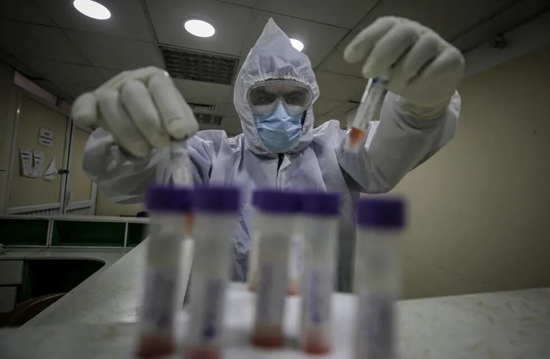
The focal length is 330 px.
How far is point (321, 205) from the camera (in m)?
0.243
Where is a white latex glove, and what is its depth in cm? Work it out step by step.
Pixel: (138, 110)
Edges: (74, 102), (194, 117)
Size in pixels = √((194 − 74)² + (117 − 102)²) = 121 px
Actual size ≈ 12.2 cm
Distance from the camera = focal length × actual size ÷ size in pixels = 330 × 12.2 ÷ 121 = 33.3 cm
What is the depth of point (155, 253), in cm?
23.2
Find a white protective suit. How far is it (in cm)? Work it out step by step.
Pixel: (297, 165)
Edges: (83, 165), (451, 137)
Size in pixels = √((451 − 83)² + (165 − 137)²) = 369 px
Actual size ≈ 66.7 cm
Distance from the camera = focal length × actual size ÷ size in pixels = 330 × 66.7 ÷ 369 = 59.7 cm
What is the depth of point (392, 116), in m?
0.469
